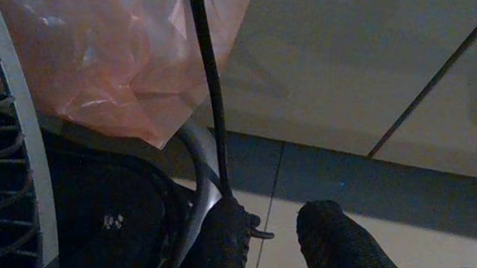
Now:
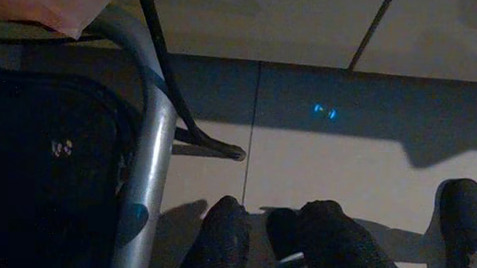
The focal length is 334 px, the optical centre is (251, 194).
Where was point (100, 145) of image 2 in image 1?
[148, 223]
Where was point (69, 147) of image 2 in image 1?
[120, 221]
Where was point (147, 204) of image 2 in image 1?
out of view
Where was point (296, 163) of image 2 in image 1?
hidden
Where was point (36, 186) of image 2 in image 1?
[83, 254]
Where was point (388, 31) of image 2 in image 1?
[408, 129]
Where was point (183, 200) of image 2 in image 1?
hidden
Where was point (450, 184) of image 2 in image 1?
out of view
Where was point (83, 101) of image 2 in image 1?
[138, 181]
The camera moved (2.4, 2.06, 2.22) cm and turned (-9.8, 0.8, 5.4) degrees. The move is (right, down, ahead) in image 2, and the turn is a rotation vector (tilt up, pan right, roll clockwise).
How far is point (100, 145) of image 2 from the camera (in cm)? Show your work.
Match in image 1: (148, 223)
Lens distortion: small
Corrected for the turn = (148, 223) rotated by (9.8, -0.8, -5.4) degrees = (144, 176)
Shift in x = 144 - 100 = 44 px
Pixels from centre = 144 - 251 = -107 px
Depth = (focal length · move right - pixels from centre · move ahead) / shift = (334 · 2.4 - (-107) · 2.22) / 44 = (801.6 - (-237.54)) / 44 = 1039.14 / 44 = 23.6 cm
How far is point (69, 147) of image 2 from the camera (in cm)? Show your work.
Match in image 1: (120, 221)
Lens distortion: small
Corrected for the turn = (120, 221) rotated by (9.8, -0.8, -5.4) degrees = (115, 176)
Shift in x = 115 - 69 = 46 px
Pixels from centre = 115 - 251 = -136 px
Depth = (focal length · move right - pixels from centre · move ahead) / shift = (334 · 2.4 - (-136) · 2.22) / 46 = (801.6 - (-301.92)) / 46 = 1103.52 / 46 = 24.0 cm
